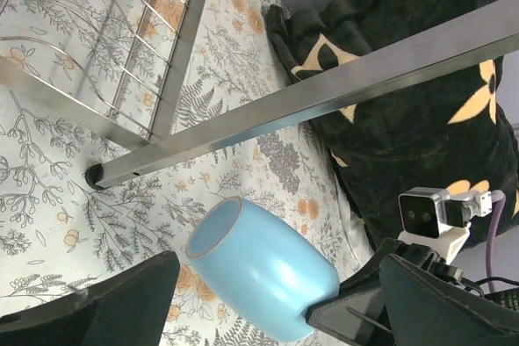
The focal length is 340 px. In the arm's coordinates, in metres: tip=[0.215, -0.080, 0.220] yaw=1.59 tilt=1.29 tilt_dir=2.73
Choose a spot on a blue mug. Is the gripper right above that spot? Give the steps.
Blue mug: at (262, 268)
Going straight down, the gripper lands at: (55, 268)
Error right in the image ≈ 0.064 m
Error up in the image ≈ -0.001 m
Image right, in the arm's axes = (cos(yaw), sin(yaw)) = (cos(1.59), sin(1.59)) = (-0.019, 1.000)
Image up, in the arm's axes = (-sin(yaw), cos(yaw)) = (-1.000, -0.019)
Move = error right × image right + error up × image up = 0.064 × (-0.019, 1.000) + (-0.001) × (-1.000, -0.019) = (0.000, 0.064) m
Goal = tip + move = (0.215, -0.080) + (0.000, 0.064) = (0.215, -0.016) m
Length of the move = √(0.000² + 0.064²) = 0.064 m
Lined up (within 0.02 m)? 0.064 ≥ 0.02, so no
